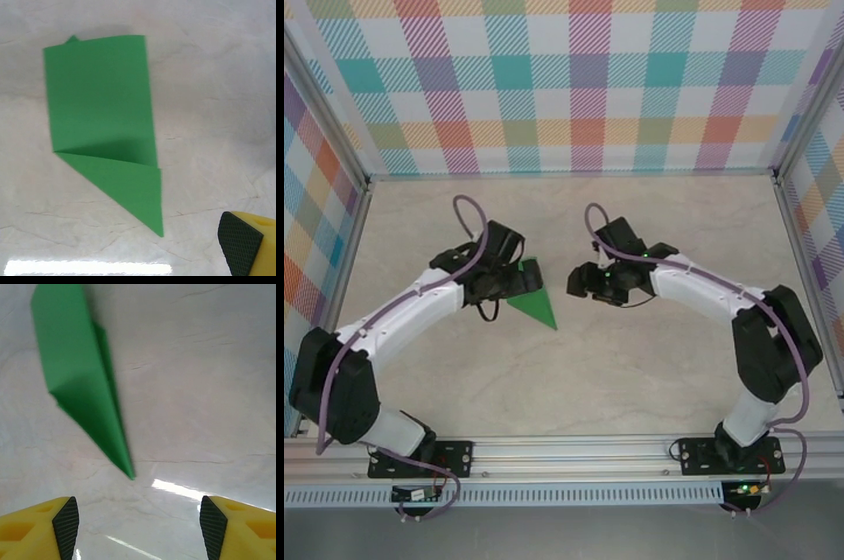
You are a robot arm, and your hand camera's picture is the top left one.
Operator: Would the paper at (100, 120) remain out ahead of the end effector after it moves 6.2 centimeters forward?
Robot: Yes
